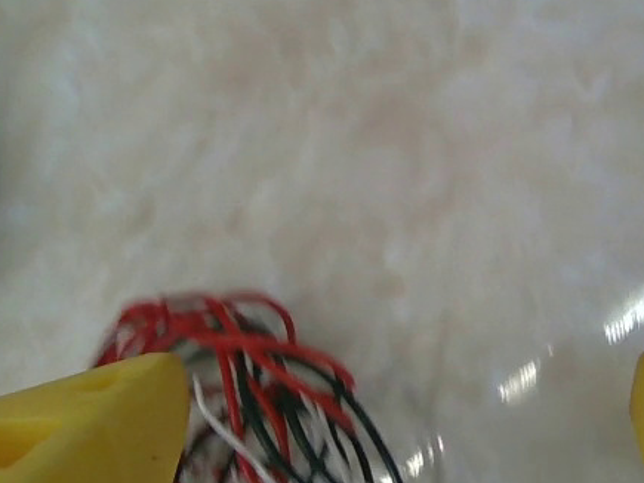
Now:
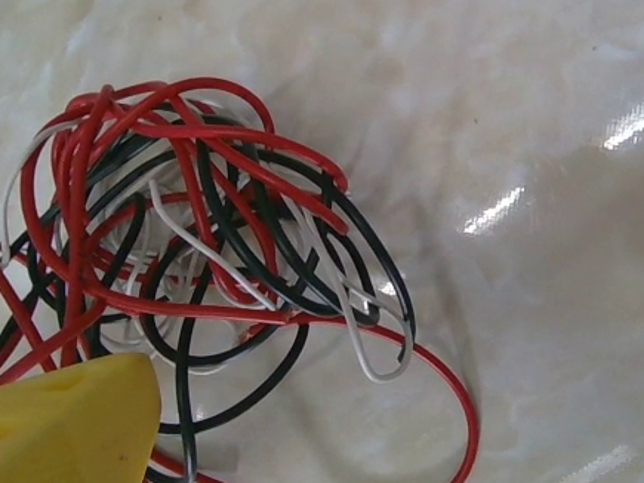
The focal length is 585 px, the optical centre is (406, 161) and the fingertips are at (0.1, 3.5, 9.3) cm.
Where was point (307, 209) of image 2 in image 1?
[321, 407]
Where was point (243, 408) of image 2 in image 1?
out of view
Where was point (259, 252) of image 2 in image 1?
[277, 445]
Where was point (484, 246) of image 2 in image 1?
[471, 442]
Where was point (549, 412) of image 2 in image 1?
out of view
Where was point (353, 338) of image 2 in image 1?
out of view
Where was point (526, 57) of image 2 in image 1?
[502, 277]
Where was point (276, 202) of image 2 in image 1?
[295, 400]
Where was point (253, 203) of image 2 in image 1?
[276, 401]
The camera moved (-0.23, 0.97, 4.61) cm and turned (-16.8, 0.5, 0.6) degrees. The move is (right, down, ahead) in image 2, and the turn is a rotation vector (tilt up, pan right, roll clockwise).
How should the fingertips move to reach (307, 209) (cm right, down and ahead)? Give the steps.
In image 1: (321, 407)
Lens distortion: small, but the shift is too small to rely on once the turn is undone
Depth: about 16.3 cm
Right of the camera = (x - centre x) * depth / focal length = (307 - 406) * 16.3 / 585 = -2.8 cm
Down from the camera = (y - centre y) * depth / focal length = (209 - 161) * 16.3 / 585 = 1.3 cm
From the fingertips = (right, down, depth) - fingertips = (-2.8, 1.3, 16.3) - (0.1, 3.5, 9.3) = (-2.9, -2.2, 7.0) cm
Between the fingers? no
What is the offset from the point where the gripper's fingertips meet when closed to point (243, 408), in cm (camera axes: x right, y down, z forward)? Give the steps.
In image 1: out of view, so can't triangulate
Depth: about 18.3 cm
Right of the camera = (x - centre x) * depth / focal length = (243 - 406) * 18.3 / 585 = -5.1 cm
Down from the camera = (y - centre y) * depth / focal length = (408 - 161) * 18.3 / 585 = 7.7 cm
From the fingertips = (right, down, depth) - fingertips = (-5.1, 7.7, 18.3) - (0.1, 3.5, 9.3) = (-5.2, 4.2, 9.0) cm
Between the fingers? no
